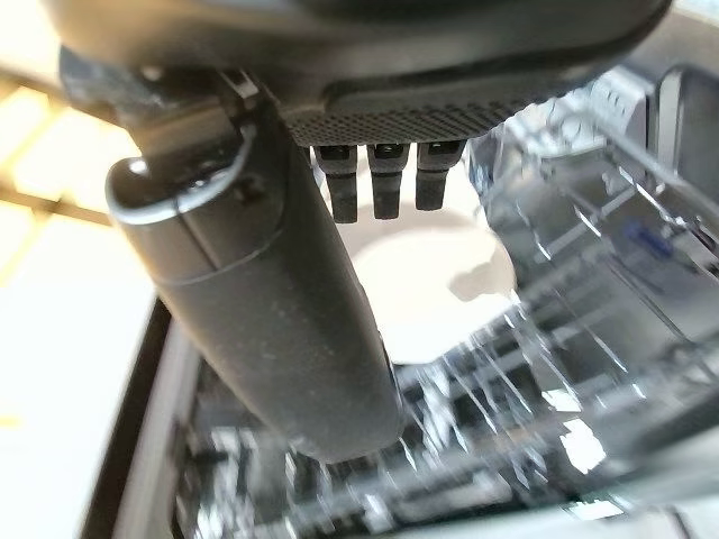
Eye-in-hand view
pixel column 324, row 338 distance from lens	7.0 cm
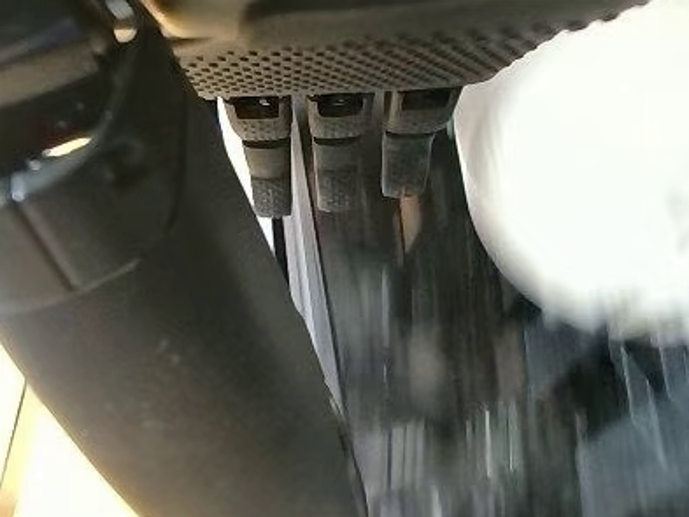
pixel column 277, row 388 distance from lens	7.2 cm
